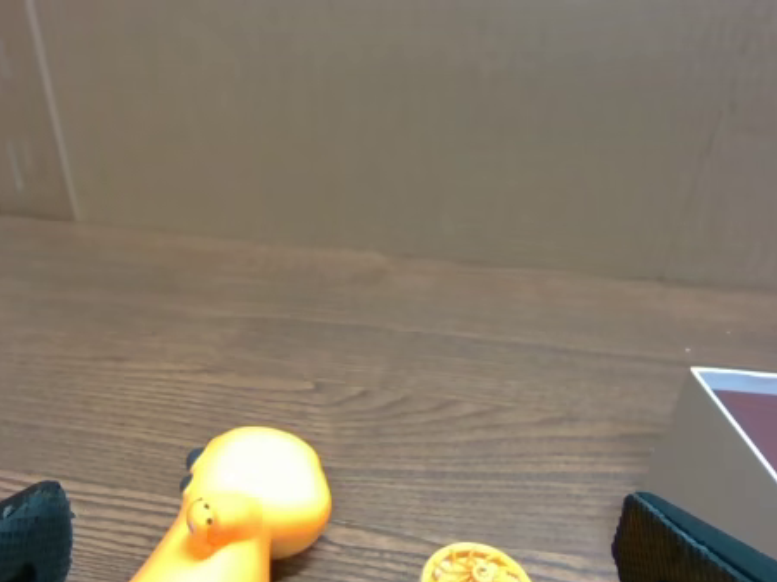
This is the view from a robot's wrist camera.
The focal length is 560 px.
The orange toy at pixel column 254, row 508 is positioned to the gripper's left.
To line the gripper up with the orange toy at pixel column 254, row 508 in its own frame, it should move 0.04 meters left and 0.10 meters down.
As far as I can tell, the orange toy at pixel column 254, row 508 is 0.23 meters from the camera.
